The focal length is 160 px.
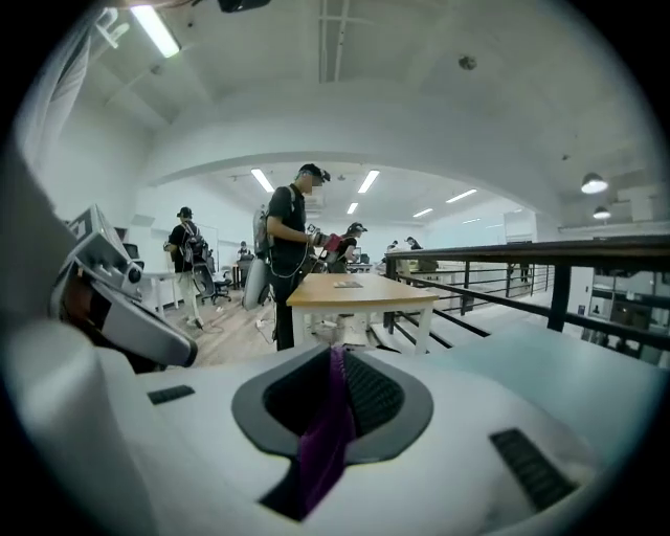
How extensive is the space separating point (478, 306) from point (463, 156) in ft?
8.031

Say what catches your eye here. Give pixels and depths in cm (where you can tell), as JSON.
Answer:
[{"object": "wooden desk", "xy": [362, 292]}, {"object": "cloth", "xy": [322, 444]}, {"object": "standing person", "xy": [294, 252], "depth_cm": 103.0}]

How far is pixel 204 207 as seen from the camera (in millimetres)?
2996

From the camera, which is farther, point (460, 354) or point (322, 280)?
point (322, 280)

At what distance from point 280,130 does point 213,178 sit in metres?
2.943

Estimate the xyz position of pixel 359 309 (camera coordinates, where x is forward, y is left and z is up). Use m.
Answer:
(0.751, -0.115, -0.220)

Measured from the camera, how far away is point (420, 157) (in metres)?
1.658

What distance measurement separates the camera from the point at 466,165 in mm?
1712

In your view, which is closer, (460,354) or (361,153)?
(460,354)

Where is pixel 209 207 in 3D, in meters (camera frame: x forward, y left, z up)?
(3.180, 3.135, 1.408)

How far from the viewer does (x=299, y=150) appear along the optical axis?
5.001ft

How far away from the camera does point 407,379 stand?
0.065m

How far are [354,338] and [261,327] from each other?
1.282 metres

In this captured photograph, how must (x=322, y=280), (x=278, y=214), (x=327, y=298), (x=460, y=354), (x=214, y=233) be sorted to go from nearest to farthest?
(x=460, y=354) → (x=327, y=298) → (x=278, y=214) → (x=322, y=280) → (x=214, y=233)

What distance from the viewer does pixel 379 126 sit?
1.562 m

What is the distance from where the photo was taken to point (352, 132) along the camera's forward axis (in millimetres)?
1551

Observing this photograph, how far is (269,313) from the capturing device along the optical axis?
8.393 ft

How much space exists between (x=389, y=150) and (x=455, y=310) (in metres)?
2.463
